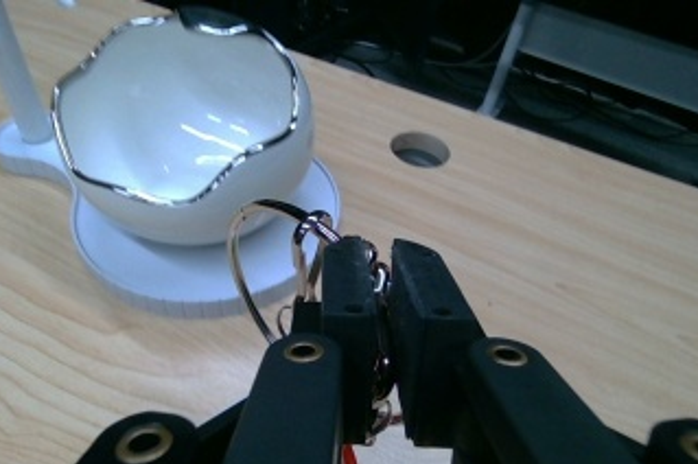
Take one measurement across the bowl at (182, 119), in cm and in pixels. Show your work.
Actual span: about 12.7 cm
Edge pixels: (81, 191), (288, 56)
Apparent span = sqrt((288 - 81)^2 + (191 - 56)^2) = 247 px
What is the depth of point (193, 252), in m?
0.277
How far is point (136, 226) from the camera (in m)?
0.241
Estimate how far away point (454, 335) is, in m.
0.077
